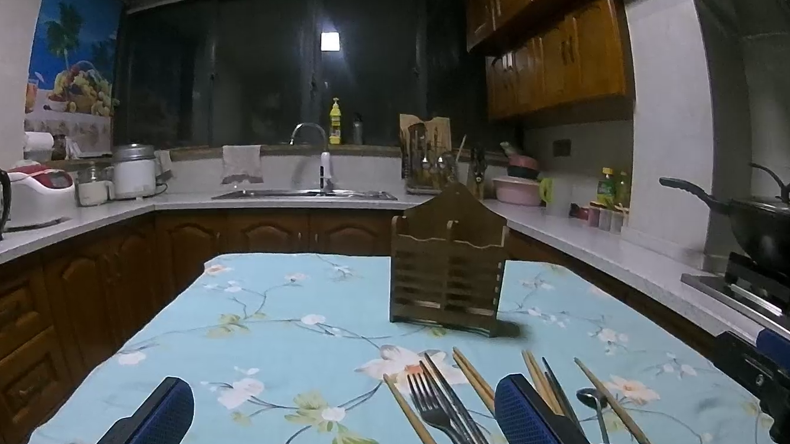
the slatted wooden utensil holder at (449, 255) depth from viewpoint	43.2cm.
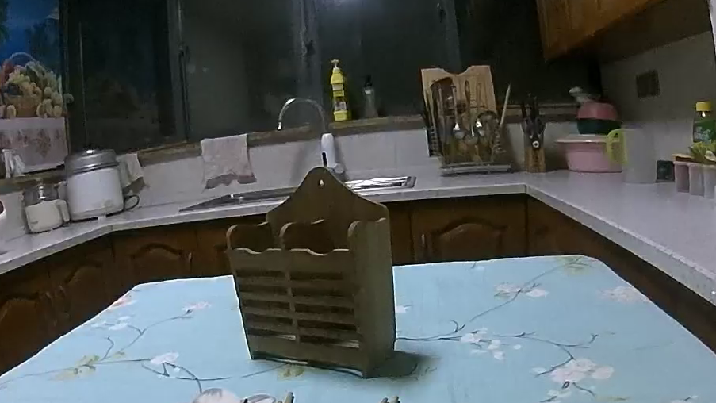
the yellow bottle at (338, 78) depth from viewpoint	190.9cm.
